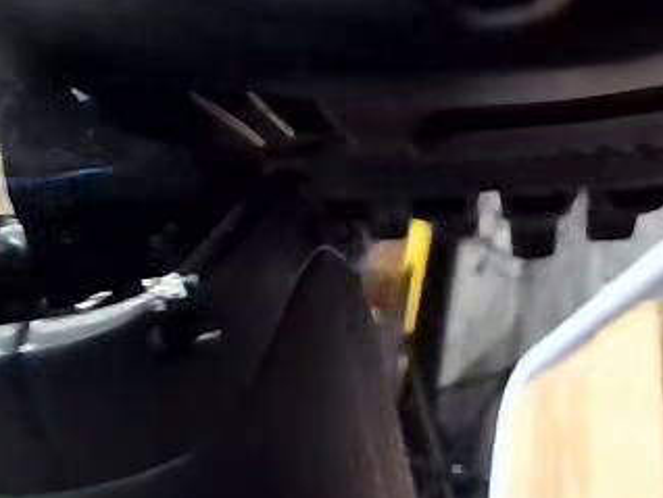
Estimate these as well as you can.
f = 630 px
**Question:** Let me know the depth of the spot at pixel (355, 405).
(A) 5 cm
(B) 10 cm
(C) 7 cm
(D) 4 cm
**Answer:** C

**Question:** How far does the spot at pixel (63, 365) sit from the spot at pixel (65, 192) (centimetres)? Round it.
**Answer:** 2 cm

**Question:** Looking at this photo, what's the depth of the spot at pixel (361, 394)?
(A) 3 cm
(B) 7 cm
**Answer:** B

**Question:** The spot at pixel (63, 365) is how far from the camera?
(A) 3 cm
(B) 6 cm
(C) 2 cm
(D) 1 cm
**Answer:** B

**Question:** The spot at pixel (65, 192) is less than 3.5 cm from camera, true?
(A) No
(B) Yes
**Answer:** A

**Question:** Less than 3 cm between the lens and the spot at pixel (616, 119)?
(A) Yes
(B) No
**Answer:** B

